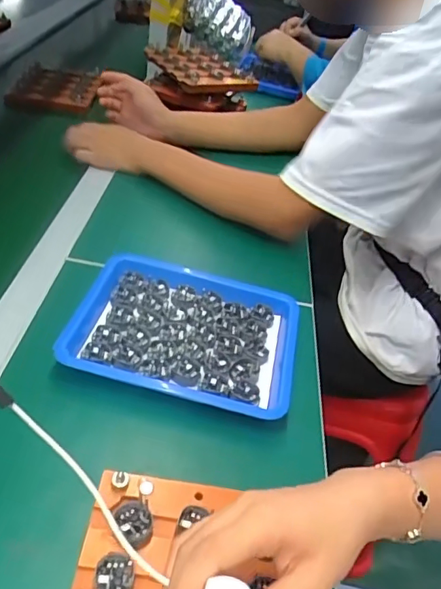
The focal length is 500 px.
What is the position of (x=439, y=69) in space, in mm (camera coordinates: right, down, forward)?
(225, -231, 508)

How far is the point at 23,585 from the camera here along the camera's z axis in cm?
33.4

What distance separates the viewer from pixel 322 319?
0.80 meters

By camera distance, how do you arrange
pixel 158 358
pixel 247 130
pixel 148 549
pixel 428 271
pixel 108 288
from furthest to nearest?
pixel 247 130, pixel 428 271, pixel 108 288, pixel 158 358, pixel 148 549

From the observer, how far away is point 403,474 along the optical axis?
33.3cm

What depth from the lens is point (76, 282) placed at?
22.50 inches

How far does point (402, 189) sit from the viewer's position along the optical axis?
1.941 ft

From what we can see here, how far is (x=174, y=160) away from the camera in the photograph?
27.25 inches

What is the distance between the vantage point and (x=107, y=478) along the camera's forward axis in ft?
1.24

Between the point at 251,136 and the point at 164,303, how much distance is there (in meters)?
0.45

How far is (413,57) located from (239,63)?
30.21 inches

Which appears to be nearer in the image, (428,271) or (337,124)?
(337,124)

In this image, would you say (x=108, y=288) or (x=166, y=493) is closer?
(x=166, y=493)

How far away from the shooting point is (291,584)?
0.27 metres

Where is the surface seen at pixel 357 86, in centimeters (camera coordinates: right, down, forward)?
(15.4, -23.4, 55.6)

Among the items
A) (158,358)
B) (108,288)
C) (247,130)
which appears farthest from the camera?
(247,130)

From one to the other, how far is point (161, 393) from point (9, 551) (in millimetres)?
160

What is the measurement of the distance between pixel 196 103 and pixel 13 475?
2.268ft

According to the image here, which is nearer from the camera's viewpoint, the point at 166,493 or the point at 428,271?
the point at 166,493

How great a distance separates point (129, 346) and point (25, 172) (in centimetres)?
68.2

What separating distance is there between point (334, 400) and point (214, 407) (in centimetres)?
40.0

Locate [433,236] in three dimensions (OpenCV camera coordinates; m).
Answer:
(0.279, -0.076, 0.655)

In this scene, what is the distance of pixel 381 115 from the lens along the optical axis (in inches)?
21.34
